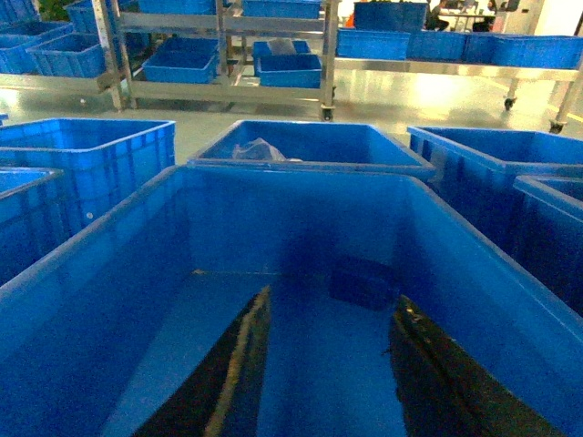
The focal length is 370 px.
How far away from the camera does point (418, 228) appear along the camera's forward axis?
427 mm

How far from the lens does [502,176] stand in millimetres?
518

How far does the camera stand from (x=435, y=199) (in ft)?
1.294

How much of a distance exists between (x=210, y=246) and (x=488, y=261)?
363 mm

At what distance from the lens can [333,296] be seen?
49.0 cm

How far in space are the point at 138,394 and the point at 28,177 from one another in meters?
0.312

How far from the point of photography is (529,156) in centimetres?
94.7

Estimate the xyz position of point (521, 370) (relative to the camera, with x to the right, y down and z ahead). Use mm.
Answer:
(139, 91, 229)

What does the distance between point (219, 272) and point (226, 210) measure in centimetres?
9.4

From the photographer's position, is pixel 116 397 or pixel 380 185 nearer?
pixel 116 397

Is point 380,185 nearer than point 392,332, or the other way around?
point 392,332

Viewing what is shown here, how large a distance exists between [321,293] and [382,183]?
0.169 m

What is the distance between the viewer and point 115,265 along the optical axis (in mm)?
309

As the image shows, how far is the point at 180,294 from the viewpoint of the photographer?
47.9cm

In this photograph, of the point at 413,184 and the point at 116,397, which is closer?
the point at 116,397

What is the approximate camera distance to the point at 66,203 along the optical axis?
0.577 metres

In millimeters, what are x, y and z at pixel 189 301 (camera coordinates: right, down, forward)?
(-140, 97, 467)
